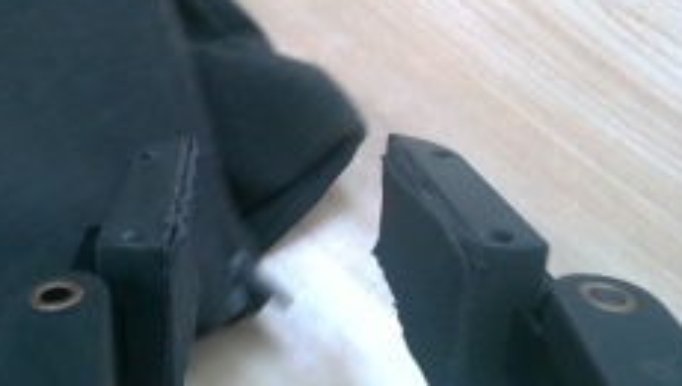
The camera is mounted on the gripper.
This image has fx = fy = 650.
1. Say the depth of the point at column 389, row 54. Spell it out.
Eighteen centimetres
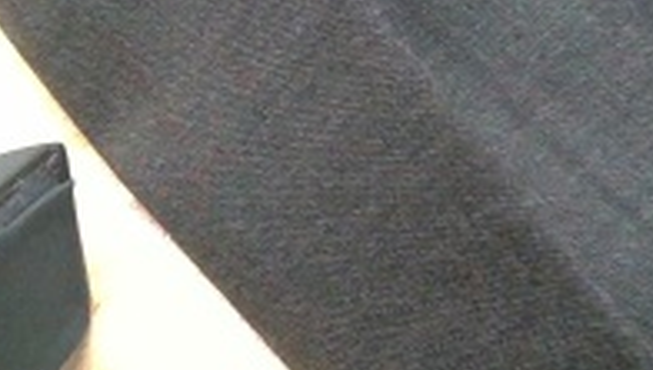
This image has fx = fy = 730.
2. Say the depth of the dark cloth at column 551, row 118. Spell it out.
Eleven centimetres
